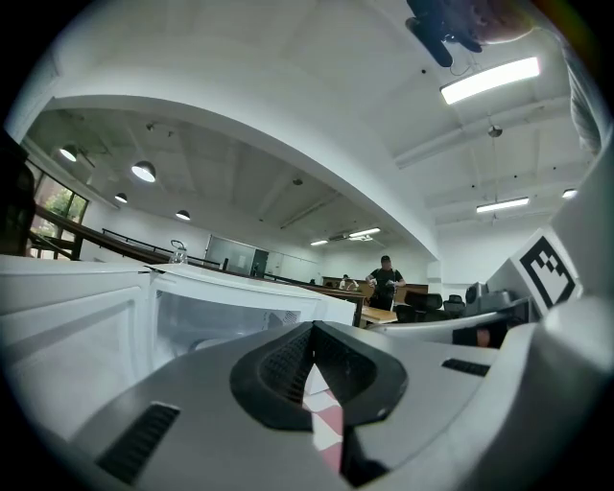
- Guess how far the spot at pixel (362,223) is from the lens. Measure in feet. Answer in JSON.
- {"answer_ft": 15.3}
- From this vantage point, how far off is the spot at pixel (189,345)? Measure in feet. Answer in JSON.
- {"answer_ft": 0.9}
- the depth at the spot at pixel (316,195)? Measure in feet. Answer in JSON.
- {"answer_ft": 12.2}
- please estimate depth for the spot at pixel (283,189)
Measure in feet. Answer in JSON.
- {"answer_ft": 12.1}
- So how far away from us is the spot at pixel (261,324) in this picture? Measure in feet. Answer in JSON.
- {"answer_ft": 1.6}
